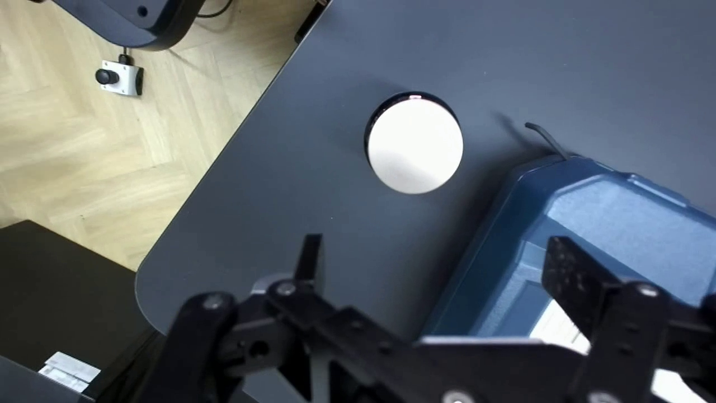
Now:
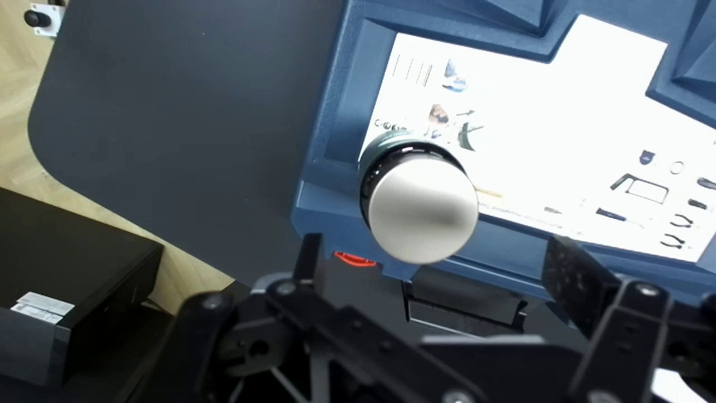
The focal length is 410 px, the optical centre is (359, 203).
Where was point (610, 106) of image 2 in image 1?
out of view
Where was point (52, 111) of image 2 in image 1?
[164, 266]
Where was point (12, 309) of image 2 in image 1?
[40, 372]
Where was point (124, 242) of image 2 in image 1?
hidden
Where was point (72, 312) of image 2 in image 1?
[98, 379]
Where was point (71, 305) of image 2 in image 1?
[97, 371]
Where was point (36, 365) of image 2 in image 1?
out of view
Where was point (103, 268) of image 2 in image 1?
[129, 326]
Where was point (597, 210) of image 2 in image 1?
out of view
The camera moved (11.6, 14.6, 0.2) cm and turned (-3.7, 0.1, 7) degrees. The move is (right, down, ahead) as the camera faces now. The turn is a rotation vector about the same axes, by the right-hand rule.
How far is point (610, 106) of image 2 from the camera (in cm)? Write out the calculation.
Match in image 1: out of view, so can't triangulate
Depth by eye ≈ 29.4 cm
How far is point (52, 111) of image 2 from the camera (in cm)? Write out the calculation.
Match in image 1: (164, 266)
Lens distortion: small
Without the rotation = (164, 266) rotated by (3.7, -0.1, -7) degrees = (172, 262)
Parallax in y = 262 − 111 = 151 px
Pixels from centre = 262 − 203 = 59 px
Depth = (focal length × move down − pixels from centre × move ahead) / parallax = (410 × 14.6 − 59 × 0.2) / 151 = (5986 − 11.8) / 151 = 5974.2 / 151 = 39.6 cm
